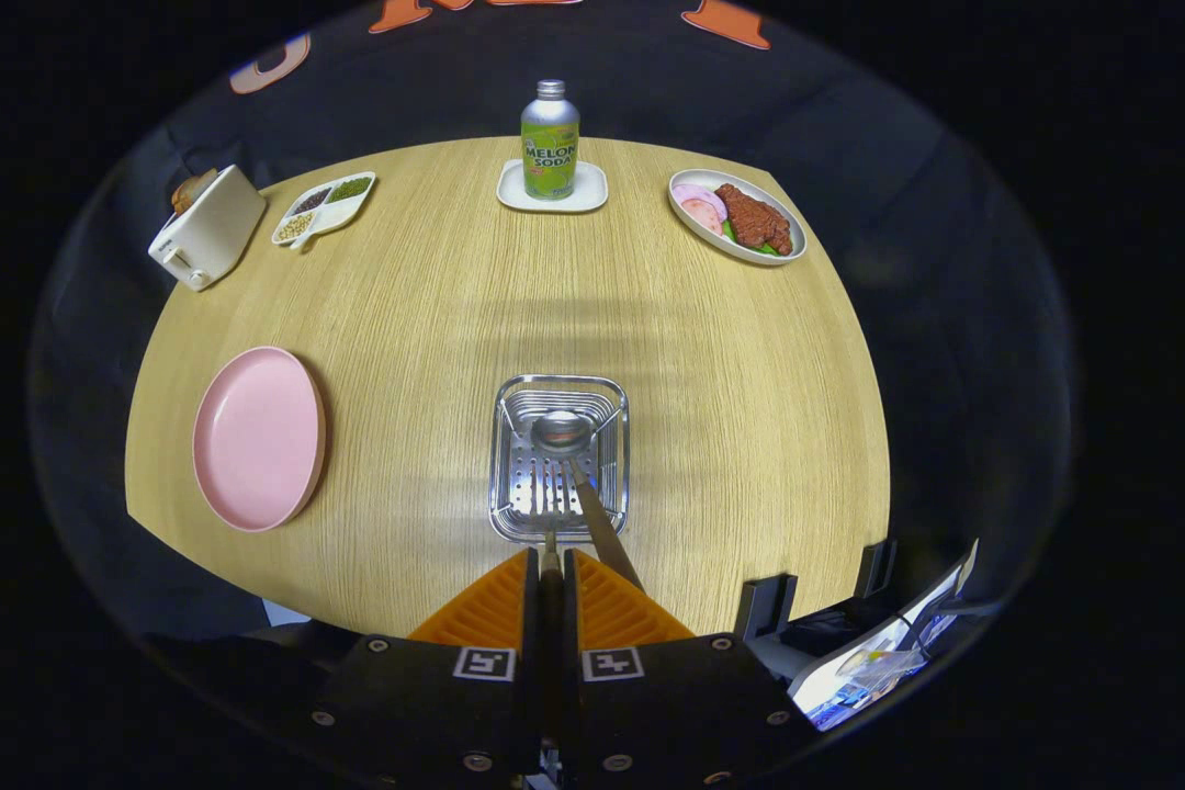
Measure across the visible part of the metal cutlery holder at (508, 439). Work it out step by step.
Actual span ≈ 10.4 cm
Opposite edges: (491, 456), (627, 462)
Span in pixels = √((627 - 491)² + (462 - 456)²) = 136 px
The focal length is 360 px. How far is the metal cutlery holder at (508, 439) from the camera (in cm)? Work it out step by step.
Distance = focal length × actual span / span in pixels = 360 × 10.4 / 136 = 27.5 cm
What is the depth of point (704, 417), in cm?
28.6
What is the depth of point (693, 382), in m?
0.295
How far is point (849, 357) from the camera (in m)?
0.306
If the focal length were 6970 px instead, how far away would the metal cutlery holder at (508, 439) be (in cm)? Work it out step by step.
Distance = focal length × actual span / span in pixels = 6970 × 10.4 / 136 = 533.0 cm
